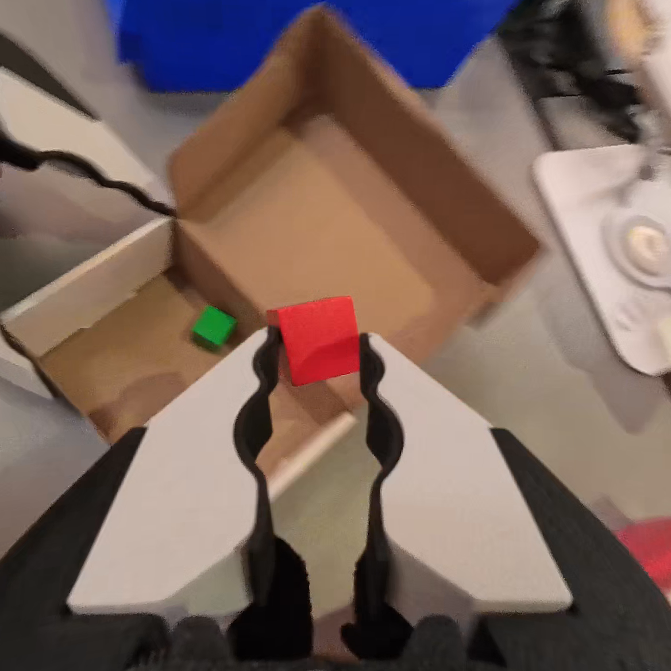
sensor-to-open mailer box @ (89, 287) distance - 252 millimetres
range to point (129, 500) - 74 millimetres
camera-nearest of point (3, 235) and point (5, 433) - Point (5, 433)
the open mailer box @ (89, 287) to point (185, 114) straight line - 174 millimetres
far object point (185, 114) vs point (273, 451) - Point (185, 114)
